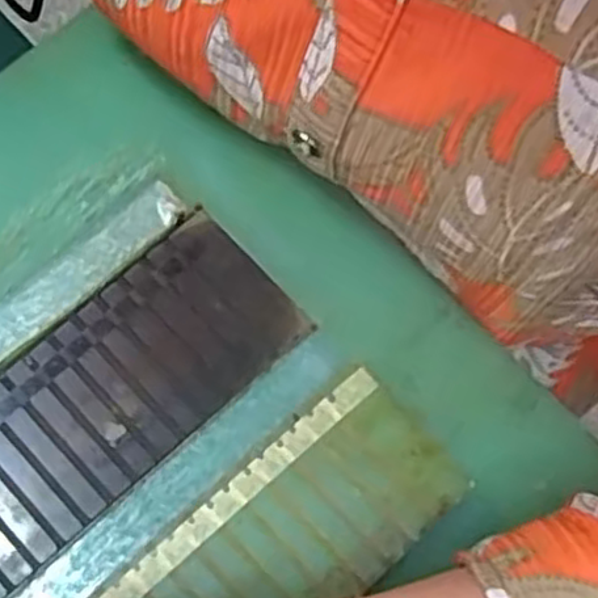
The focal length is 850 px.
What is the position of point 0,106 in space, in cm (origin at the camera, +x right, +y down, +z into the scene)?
(-12.4, -7.9, 34.6)

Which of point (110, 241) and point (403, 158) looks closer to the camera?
point (403, 158)

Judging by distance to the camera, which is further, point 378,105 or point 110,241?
point 110,241

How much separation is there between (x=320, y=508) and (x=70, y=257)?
13.8 cm

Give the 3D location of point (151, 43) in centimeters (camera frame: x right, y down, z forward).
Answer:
(-5.5, -9.2, 31.4)

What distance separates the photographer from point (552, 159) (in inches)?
9.77

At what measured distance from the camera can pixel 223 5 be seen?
287mm

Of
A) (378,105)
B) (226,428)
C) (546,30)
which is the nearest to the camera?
(546,30)

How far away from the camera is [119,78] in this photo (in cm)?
36.1

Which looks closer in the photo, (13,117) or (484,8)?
(484,8)

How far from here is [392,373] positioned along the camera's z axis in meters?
0.339

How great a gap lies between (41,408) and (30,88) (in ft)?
0.446

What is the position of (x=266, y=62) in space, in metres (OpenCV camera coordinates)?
(-0.012, -0.078, 0.295)

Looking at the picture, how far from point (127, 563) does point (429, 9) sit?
0.203 metres

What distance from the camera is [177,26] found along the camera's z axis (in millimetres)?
300

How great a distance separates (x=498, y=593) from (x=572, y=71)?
14.0 centimetres

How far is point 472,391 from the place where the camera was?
13.49 inches

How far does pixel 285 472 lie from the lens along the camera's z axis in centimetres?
31.1

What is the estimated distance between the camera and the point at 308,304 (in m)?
0.342

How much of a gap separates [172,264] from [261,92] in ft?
0.245

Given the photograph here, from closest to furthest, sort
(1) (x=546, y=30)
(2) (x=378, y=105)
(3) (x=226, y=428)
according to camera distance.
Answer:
1. (1) (x=546, y=30)
2. (2) (x=378, y=105)
3. (3) (x=226, y=428)

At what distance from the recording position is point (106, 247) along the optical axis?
33.5 cm

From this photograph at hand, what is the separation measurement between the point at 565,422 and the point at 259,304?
0.412ft
